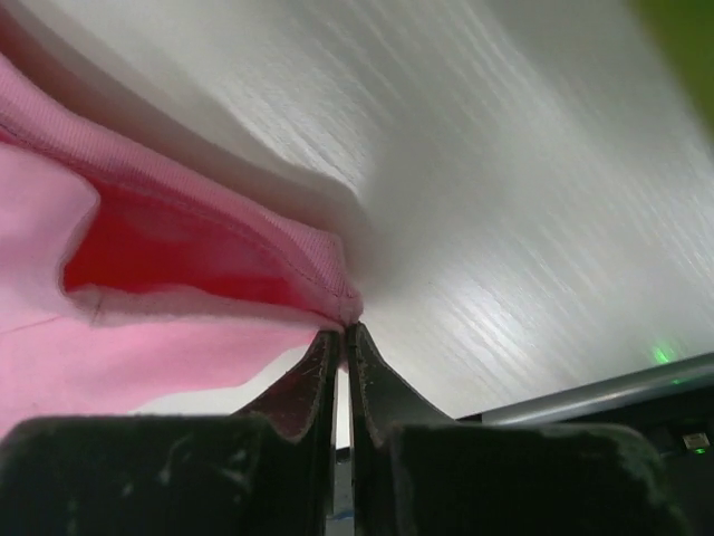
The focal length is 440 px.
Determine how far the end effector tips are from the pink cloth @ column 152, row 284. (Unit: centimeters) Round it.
7
